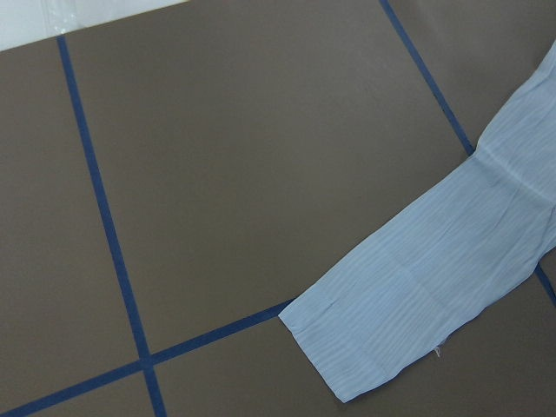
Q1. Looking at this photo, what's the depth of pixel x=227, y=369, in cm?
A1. 38.0

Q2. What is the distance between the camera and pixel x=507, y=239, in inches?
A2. 16.8

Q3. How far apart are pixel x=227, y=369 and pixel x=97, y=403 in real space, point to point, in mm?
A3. 120

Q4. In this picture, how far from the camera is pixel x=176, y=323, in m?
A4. 0.391

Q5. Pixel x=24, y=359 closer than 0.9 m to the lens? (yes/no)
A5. Yes.

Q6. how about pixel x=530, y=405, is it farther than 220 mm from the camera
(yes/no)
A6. Yes.

